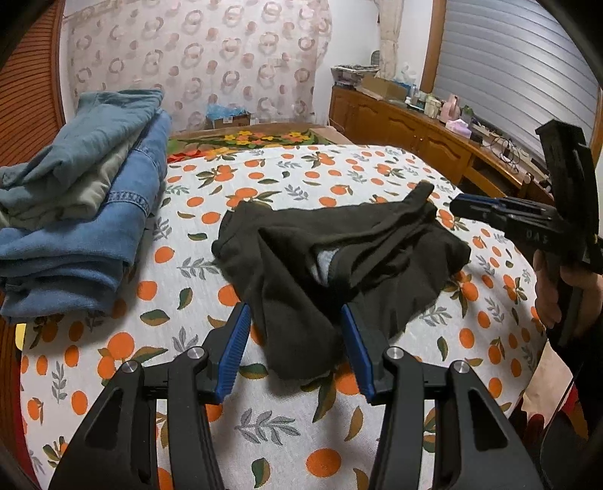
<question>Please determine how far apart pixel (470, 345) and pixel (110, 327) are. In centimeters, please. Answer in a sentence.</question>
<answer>Pixel (110, 327) lies at a distance from pixel (470, 345) of about 29.9 cm.</answer>
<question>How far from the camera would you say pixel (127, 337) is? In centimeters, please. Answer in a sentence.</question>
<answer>From the lens, pixel (127, 337) is about 13.2 cm away.</answer>
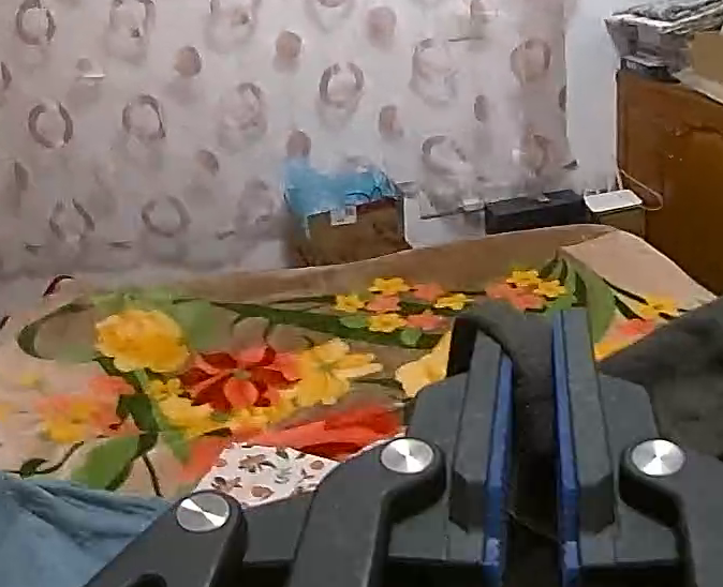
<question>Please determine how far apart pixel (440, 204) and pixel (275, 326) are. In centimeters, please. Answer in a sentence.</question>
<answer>Pixel (275, 326) lies at a distance from pixel (440, 204) of about 101.7 cm.</answer>
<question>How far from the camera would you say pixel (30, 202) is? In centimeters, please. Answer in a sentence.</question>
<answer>From the lens, pixel (30, 202) is about 197.6 cm away.</answer>
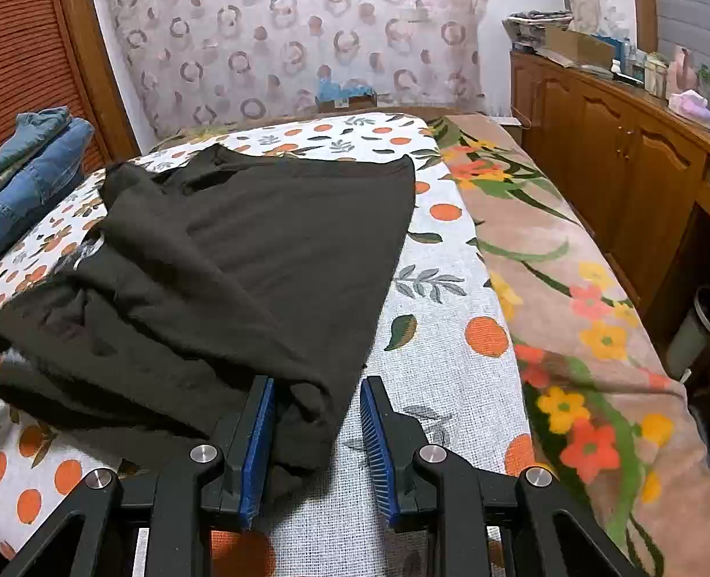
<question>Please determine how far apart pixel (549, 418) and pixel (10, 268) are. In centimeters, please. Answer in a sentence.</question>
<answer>Pixel (10, 268) lies at a distance from pixel (549, 418) of about 65.5 cm.</answer>
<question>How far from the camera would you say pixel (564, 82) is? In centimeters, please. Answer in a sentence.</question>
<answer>From the lens, pixel (564, 82) is about 119.9 cm away.</answer>
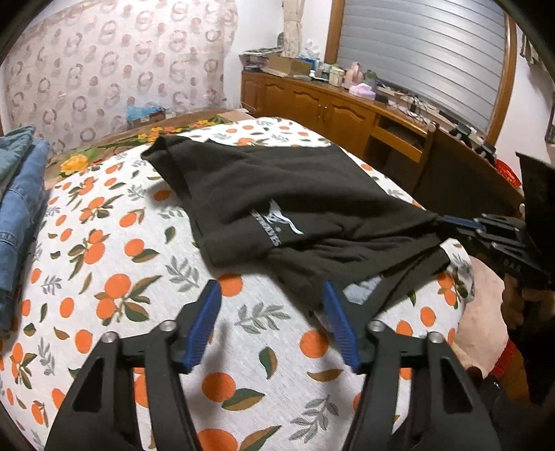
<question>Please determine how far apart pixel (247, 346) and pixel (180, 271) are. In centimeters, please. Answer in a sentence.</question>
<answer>Pixel (180, 271) lies at a distance from pixel (247, 346) of about 7.7 cm.</answer>
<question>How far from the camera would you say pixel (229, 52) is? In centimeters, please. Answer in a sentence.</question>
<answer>From the lens, pixel (229, 52) is about 148.3 cm away.</answer>
